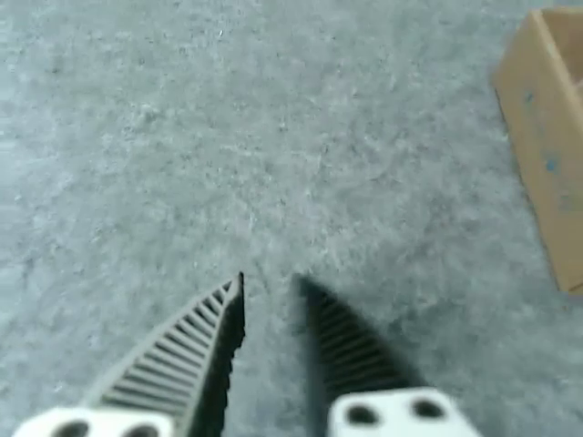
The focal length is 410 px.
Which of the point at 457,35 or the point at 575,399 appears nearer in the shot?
the point at 575,399

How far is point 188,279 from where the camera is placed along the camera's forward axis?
0.186 meters

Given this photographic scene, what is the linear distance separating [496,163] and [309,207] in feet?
0.324

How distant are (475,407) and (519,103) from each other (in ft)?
0.488

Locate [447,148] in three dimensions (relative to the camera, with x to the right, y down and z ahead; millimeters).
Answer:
(81, -38, 213)

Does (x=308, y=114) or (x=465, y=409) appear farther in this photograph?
(x=308, y=114)

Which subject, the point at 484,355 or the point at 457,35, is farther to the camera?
the point at 457,35

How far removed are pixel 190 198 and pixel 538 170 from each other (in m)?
0.167

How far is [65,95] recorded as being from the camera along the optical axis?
0.758 ft

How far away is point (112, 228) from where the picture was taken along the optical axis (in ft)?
0.647

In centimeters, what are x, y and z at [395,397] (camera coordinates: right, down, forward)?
(1.9, 3.2, 7.5)

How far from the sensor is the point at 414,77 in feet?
0.765

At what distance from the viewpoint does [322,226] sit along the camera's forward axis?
196 mm

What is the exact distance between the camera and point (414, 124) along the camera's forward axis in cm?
22.0

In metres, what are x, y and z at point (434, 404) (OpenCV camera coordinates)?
(0.026, 0.033, 0.074)

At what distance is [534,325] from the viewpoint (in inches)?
6.91

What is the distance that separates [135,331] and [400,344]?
113mm

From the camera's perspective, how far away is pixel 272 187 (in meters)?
0.205

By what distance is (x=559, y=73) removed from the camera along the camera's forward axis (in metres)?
0.182

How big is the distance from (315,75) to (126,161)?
114 millimetres
